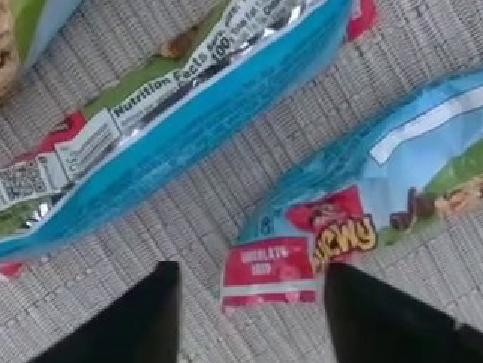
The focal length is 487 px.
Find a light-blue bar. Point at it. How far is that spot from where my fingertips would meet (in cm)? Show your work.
Where the fingertips would meet: at (255, 279), depth ≈ 10.9 cm
Light-blue bar: at (431, 150), depth ≈ 14.3 cm
Ahead = object depth - fingertip depth = 14.3 - 10.9 = 3.4 cm
Right of the fingertips ≈ 5.5 cm
Down from the fingertips ≈ -3.2 cm
Straight-line distance = √(ahead² + right² + down²) = √(3.4² + 5.5² + (-3.2)²) = 7.2 cm
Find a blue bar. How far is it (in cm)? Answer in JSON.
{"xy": [177, 92], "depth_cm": 12.1}
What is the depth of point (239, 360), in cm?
17.1
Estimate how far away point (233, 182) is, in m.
0.155
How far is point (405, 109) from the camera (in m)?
0.145
